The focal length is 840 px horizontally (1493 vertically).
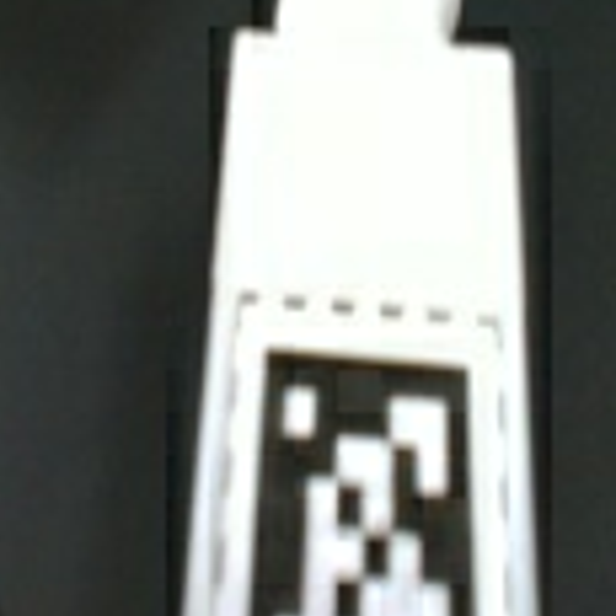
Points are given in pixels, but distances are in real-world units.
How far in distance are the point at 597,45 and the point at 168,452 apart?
2.97 inches

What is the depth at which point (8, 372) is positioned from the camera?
0.378 ft

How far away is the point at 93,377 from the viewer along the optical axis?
11.5 cm

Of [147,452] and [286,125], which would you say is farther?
[147,452]

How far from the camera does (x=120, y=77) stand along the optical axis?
0.427 ft

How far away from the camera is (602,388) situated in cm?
11.5

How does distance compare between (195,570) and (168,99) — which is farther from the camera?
(168,99)

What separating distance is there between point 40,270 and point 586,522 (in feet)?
0.251

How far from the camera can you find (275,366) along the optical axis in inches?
3.22

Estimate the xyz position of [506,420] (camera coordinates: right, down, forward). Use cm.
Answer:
(1.9, 0.6, 8.0)

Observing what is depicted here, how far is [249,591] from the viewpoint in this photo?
75mm

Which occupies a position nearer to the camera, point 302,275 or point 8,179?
point 302,275

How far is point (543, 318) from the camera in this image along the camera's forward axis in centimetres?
11.8

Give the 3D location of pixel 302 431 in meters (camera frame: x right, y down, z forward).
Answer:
(-0.001, 0.007, 0.080)

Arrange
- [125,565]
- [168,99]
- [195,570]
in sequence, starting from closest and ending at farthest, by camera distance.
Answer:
[195,570]
[125,565]
[168,99]

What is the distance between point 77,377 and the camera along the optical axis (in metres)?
0.115

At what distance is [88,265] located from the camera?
12.0cm

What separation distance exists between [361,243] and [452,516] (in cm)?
1.8

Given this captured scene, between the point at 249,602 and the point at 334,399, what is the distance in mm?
14

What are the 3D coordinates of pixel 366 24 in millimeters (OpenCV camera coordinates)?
(7, -20, 103)

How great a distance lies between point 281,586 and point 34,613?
44mm

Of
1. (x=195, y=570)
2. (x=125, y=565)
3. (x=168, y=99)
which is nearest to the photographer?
(x=195, y=570)
